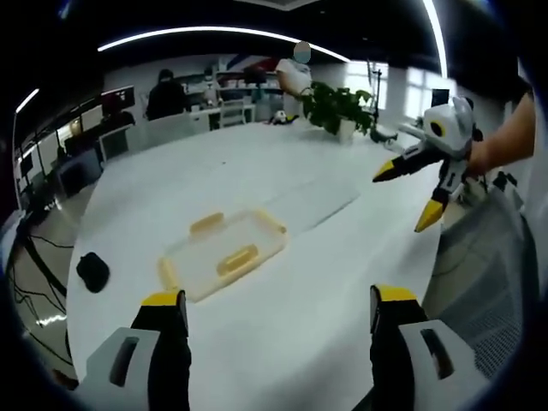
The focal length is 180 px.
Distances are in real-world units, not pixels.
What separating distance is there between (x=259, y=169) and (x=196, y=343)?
434 millimetres

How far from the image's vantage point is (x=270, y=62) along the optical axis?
155.67 inches

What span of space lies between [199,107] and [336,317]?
16.531 feet

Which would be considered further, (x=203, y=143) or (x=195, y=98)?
(x=195, y=98)

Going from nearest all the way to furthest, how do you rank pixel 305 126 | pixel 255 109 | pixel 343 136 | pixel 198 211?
pixel 198 211 < pixel 343 136 < pixel 305 126 < pixel 255 109

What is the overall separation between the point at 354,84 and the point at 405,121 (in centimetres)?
175.4

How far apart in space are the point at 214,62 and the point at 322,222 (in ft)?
16.695

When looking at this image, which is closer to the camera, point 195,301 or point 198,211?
point 195,301

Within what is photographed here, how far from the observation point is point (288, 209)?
0.348m

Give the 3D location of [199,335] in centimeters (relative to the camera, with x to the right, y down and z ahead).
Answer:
(-8.8, 14.4, 15.1)

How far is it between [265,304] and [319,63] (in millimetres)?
6380

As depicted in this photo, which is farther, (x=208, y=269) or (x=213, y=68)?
(x=213, y=68)

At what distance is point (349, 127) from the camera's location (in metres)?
0.714

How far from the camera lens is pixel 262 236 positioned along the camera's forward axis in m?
0.284

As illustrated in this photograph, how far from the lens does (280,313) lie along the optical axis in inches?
7.19

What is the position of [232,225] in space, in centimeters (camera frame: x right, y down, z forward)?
(-7.9, 3.3, 30.4)

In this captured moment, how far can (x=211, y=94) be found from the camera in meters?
3.775

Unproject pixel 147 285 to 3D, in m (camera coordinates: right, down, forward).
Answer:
(-0.187, 0.113, 0.191)

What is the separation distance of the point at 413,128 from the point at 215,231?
3.976 metres

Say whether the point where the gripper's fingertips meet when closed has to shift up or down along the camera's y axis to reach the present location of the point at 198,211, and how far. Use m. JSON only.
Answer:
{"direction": "up", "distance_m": 0.039}

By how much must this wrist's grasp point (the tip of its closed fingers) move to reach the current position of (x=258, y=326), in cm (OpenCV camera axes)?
(-2.0, 8.3, 4.4)

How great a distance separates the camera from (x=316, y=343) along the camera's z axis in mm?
150

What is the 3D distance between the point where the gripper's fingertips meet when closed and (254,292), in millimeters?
102

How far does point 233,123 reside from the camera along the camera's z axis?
111.52 inches

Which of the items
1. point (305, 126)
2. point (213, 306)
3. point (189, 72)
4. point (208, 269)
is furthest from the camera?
point (189, 72)

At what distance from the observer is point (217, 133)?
0.933m

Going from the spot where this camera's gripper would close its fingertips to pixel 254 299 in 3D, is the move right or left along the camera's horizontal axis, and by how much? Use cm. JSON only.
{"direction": "left", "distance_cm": 2.6}
